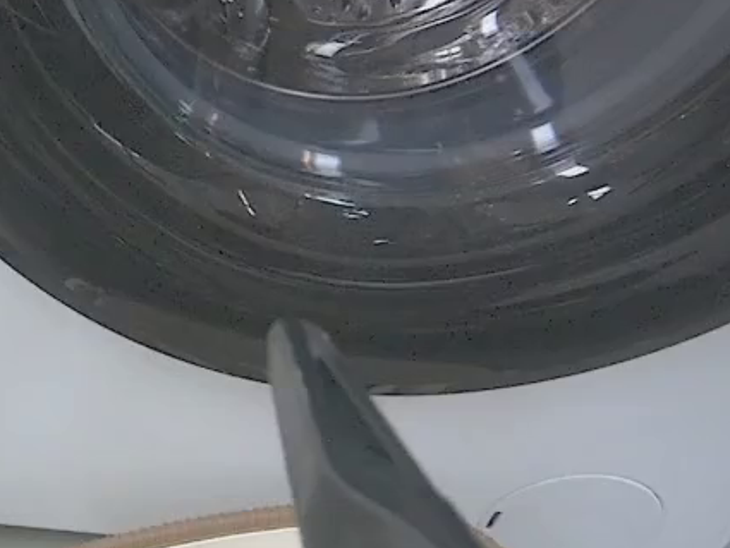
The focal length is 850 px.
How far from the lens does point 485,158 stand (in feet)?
1.44

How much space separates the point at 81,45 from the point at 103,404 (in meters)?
0.23

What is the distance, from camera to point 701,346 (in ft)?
1.69

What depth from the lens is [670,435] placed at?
557 mm

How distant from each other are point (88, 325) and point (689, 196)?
294mm

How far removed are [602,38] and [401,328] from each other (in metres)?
0.16

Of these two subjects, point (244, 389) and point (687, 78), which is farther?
point (244, 389)

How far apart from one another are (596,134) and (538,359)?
0.356 ft

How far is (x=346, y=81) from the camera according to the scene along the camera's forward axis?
429 mm

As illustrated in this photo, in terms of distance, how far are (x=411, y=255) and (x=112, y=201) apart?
0.466 feet

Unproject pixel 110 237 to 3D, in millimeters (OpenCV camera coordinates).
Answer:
(-117, -17, 381)

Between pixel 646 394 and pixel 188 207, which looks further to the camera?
pixel 646 394

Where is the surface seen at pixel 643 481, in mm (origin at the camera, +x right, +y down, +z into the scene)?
(167, 130, 582)

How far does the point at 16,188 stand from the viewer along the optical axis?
1.172 feet

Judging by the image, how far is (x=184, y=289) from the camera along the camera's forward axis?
0.40 meters

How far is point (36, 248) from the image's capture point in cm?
37.5

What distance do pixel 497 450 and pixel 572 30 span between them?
0.25 metres

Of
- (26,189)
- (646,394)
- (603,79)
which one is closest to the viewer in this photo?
(26,189)

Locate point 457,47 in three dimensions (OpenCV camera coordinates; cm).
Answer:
(4.1, -10.7, 42.8)

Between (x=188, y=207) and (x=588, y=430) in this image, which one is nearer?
(x=188, y=207)

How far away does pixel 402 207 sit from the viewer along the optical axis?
1.375 feet

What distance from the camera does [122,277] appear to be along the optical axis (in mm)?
391

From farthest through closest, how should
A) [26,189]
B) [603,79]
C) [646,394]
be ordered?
[646,394]
[603,79]
[26,189]
